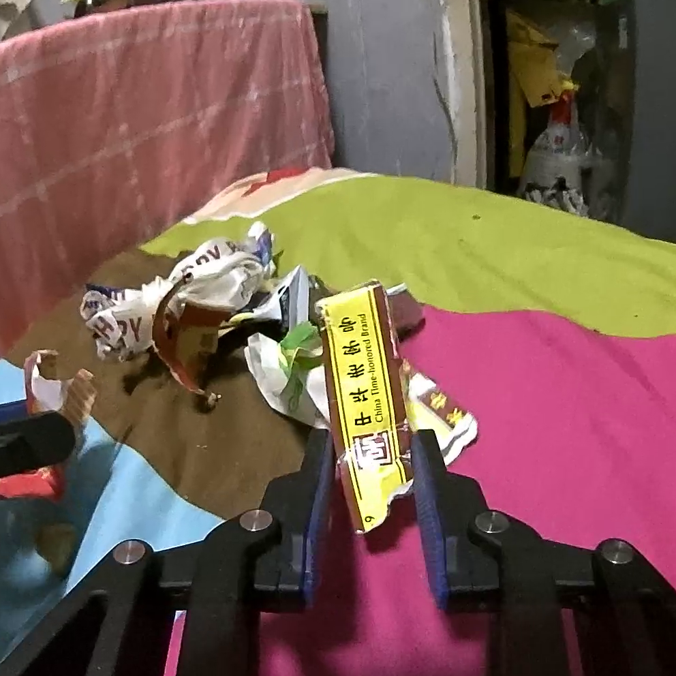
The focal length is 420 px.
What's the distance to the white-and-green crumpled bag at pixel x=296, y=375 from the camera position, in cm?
14.7
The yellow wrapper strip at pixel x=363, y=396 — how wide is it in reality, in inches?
0.9
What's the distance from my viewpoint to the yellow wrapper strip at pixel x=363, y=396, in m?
0.117
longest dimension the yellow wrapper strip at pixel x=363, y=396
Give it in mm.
65
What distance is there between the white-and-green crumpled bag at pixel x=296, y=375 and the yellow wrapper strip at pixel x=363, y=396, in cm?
3.8
